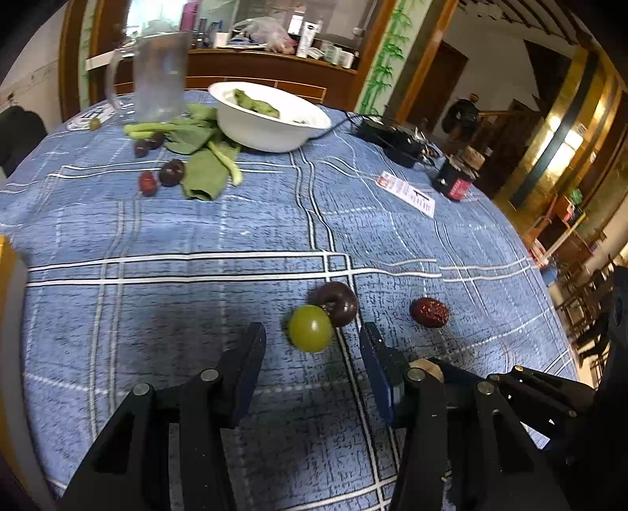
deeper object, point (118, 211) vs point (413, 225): Point (413, 225)
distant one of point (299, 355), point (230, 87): Point (230, 87)
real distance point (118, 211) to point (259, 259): 0.131 metres
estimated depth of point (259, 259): 0.159 metres
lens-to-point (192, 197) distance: 0.177 metres
